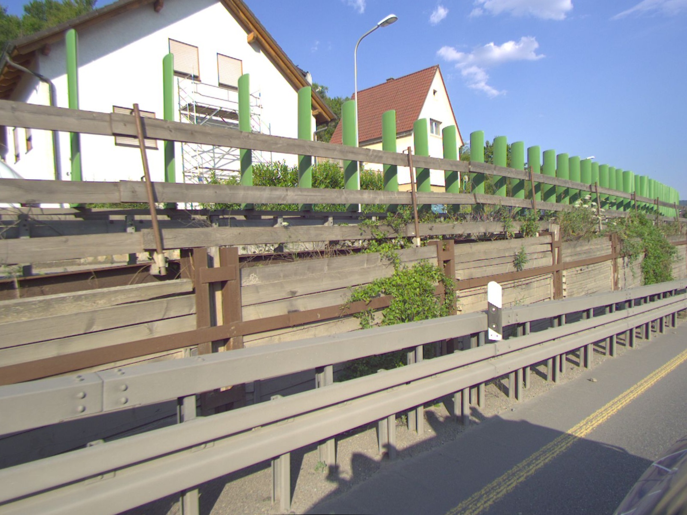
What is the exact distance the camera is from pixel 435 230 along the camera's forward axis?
5331 millimetres

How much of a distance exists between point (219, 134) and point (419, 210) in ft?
9.61

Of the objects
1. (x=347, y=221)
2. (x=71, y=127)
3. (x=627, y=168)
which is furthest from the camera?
(x=627, y=168)

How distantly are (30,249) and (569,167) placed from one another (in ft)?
29.9

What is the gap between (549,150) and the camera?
8317mm

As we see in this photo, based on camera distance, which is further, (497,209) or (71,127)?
(497,209)

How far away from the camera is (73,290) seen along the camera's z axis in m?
2.83

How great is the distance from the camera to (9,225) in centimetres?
266

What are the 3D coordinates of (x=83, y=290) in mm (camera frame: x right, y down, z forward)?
(-1644, 199, 2628)

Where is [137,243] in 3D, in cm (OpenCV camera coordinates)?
(-148, -9, 299)

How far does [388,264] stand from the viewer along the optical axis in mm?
4526

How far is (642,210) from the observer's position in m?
11.5

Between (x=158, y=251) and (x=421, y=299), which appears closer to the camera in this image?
(x=158, y=251)

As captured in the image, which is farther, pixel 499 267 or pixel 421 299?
pixel 499 267

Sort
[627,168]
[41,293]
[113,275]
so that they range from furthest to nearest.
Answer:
[627,168] → [113,275] → [41,293]

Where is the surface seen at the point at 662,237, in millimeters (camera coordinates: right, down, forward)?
(8807, -549, 12228)

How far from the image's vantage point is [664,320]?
869 cm

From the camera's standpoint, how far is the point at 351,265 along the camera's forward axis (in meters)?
4.16

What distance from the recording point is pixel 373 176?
653 inches

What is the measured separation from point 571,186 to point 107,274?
8.64m

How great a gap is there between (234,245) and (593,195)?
909cm

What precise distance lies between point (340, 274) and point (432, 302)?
3.72ft

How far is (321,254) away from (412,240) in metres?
1.53
